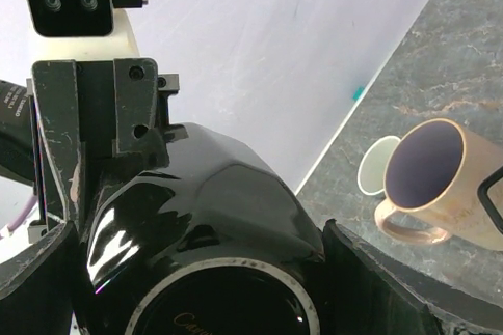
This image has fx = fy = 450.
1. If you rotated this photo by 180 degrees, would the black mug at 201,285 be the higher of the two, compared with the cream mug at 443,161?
yes
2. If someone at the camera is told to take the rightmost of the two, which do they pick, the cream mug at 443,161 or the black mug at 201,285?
the cream mug
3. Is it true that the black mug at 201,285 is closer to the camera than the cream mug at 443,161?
yes
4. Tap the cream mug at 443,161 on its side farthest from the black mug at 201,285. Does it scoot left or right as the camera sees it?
left
